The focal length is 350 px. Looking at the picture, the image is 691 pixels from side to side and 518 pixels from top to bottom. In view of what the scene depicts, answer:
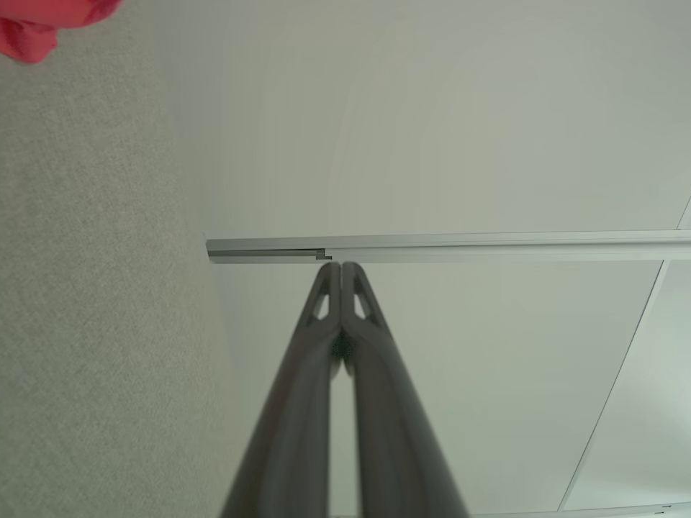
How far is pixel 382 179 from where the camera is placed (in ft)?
2.278

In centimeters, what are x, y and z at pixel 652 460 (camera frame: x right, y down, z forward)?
(103.1, 68.1, 113.8)

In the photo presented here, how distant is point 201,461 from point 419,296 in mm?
577

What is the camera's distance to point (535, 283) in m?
0.821

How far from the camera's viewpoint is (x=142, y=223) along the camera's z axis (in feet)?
0.913

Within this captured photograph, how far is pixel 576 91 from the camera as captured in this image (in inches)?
24.74

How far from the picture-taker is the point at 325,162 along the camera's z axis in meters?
0.675

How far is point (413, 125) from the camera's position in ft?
2.127

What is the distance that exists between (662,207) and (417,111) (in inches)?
23.49

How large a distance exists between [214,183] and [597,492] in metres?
1.487

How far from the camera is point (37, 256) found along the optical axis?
180mm

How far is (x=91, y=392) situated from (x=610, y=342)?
1.103 metres

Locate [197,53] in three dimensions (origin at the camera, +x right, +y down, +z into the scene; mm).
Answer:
(-251, -350, 581)

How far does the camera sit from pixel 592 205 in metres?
0.735

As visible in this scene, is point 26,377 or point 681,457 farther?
point 681,457

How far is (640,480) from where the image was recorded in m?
1.139

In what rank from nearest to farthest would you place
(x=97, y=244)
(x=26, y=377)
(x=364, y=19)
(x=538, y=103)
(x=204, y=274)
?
1. (x=26, y=377)
2. (x=97, y=244)
3. (x=204, y=274)
4. (x=364, y=19)
5. (x=538, y=103)

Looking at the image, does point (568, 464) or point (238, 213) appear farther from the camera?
point (568, 464)

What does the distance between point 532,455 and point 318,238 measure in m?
0.980

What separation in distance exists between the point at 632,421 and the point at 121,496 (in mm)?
1346

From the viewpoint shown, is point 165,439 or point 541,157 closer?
point 165,439

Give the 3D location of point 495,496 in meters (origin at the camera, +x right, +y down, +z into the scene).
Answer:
(0.469, 0.744, 1.095)

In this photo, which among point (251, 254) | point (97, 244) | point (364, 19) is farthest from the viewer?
point (251, 254)
